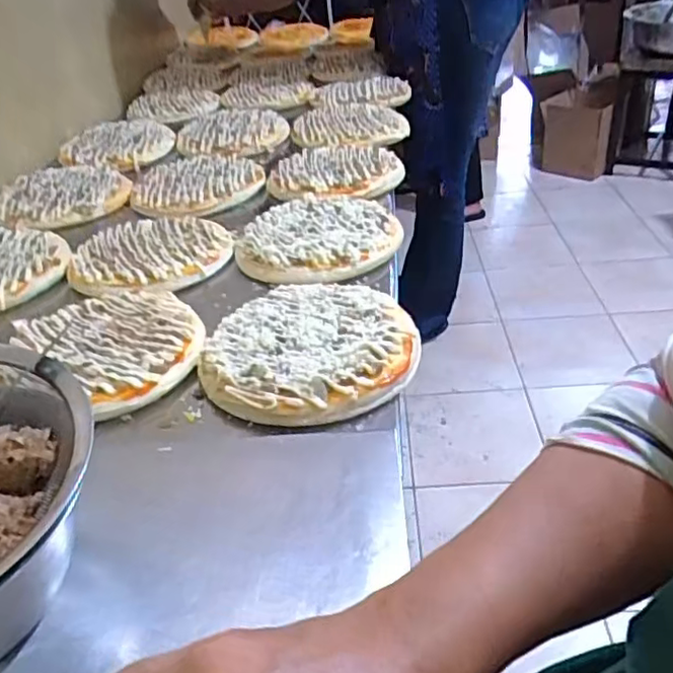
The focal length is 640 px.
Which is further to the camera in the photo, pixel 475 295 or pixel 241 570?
pixel 475 295

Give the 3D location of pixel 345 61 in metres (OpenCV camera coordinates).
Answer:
(0.020, -0.638, 1.486)

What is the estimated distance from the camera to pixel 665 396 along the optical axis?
29.4 centimetres

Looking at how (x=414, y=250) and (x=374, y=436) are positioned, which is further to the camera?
(x=414, y=250)

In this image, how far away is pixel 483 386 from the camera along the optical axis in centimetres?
159.1

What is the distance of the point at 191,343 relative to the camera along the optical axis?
2.008ft

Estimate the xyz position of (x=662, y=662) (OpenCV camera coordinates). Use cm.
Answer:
(10.8, 10.8, 21.1)

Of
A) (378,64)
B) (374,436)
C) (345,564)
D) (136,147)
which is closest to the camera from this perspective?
(345,564)

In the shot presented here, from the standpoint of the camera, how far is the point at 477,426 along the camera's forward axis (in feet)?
4.86

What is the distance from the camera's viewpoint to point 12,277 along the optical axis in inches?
29.70

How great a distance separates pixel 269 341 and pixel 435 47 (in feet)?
3.15

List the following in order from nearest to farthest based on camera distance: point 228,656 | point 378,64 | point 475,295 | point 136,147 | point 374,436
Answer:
point 228,656
point 374,436
point 136,147
point 378,64
point 475,295

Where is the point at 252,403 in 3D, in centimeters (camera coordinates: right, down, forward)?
(-6.9, 5.6, 52.9)

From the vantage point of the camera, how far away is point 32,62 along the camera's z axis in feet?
3.57

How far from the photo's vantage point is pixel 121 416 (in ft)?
1.81

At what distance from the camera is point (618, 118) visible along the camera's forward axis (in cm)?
244.1

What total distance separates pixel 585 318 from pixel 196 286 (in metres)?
1.33

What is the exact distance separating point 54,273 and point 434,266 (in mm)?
1063

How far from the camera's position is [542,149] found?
8.119 ft

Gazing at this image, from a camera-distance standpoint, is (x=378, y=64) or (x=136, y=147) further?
(x=378, y=64)

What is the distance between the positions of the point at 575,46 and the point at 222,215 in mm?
2206

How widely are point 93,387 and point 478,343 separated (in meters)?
1.32

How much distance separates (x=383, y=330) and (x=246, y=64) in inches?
48.02
